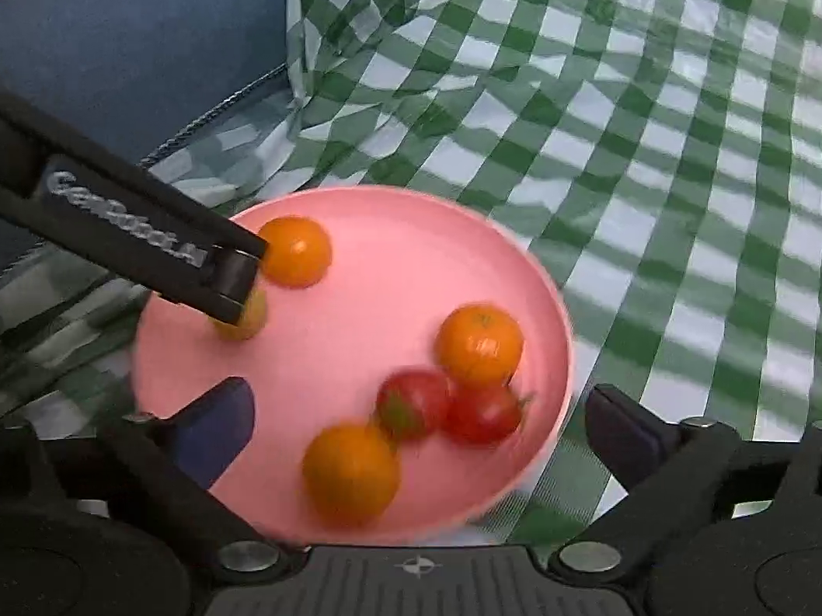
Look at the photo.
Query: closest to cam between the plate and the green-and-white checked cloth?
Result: the plate
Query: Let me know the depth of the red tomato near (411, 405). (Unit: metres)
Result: 0.230 m
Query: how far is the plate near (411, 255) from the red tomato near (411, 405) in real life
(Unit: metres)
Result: 0.101 m
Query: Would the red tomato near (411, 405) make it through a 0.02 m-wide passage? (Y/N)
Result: N
